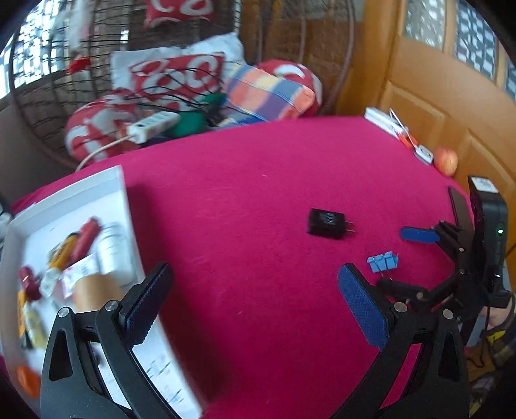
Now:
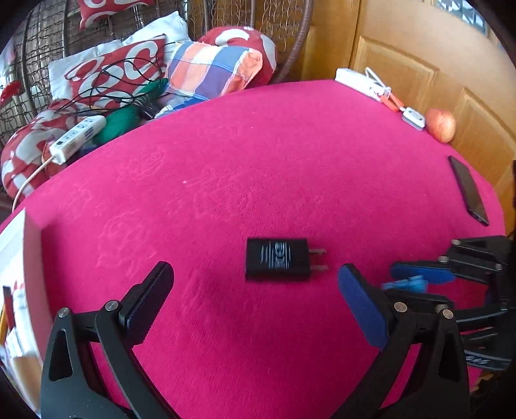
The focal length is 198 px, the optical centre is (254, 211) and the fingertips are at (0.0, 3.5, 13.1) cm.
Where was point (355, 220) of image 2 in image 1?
[371, 214]
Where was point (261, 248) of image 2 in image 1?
[319, 213]
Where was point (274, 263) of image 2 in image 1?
[327, 221]
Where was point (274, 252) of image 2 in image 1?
[326, 216]
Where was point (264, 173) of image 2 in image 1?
[315, 179]
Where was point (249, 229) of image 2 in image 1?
[310, 206]
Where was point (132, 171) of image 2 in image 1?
[219, 162]
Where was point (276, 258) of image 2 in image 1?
[328, 219]
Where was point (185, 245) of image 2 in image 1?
[269, 211]
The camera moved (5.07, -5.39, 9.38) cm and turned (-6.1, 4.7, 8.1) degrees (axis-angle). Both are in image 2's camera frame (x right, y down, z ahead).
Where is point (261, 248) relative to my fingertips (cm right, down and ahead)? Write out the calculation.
Same point in image 1: (319, 213)
Lens distortion: small
Corrected for the turn = (319, 213) rotated by (6.1, -4.7, -8.1) degrees = (300, 184)
Parallax in y = 184 - 248 = -64 px
Pixels from centre = 184 - 211 = -27 px
Depth = (focal length * move down - pixels from centre * move ahead) / parallax = (198 * (-5.39) - (-27) * 9.38) / (-64) = (-1067.22 - (-253.26)) / (-64) = -813.96 / (-64) = 12.7 cm
Right of the camera = (x - centre x) * depth / focal length = (261 - 254) * 12.7 / 198 = 0.4 cm
Down from the camera = (y - centre y) * depth / focal length = (248 - 211) * 12.7 / 198 = 2.4 cm
Offset = (right, down, depth) - fingertips = (0.4, 2.4, 12.7) - (0.0, 3.5, 13.1) = (0.4, -1.1, -0.4) cm
Is that point where the fingertips would close? maybe
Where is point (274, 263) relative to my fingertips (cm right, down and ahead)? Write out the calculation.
Same point in image 1: (327, 221)
Lens distortion: small
Corrected for the turn = (327, 221) rotated by (6.1, -4.7, -8.1) degrees = (308, 191)
Parallax in y = 191 - 263 = -72 px
Pixels from centre = 191 - 211 = -20 px
Depth = (focal length * move down - pixels from centre * move ahead) / parallax = (198 * (-5.39) - (-20) * 9.38) / (-72) = (-1067.22 - (-187.6)) / (-72) = -879.62 / (-72) = 12.2 cm
Right of the camera = (x - centre x) * depth / focal length = (274 - 254) * 12.2 / 198 = 1.2 cm
Down from the camera = (y - centre y) * depth / focal length = (263 - 211) * 12.2 / 198 = 3.2 cm
Offset = (right, down, depth) - fingertips = (1.2, 3.2, 12.2) - (0.0, 3.5, 13.1) = (1.2, -0.3, -0.9) cm
Is that point where the fingertips would close? yes
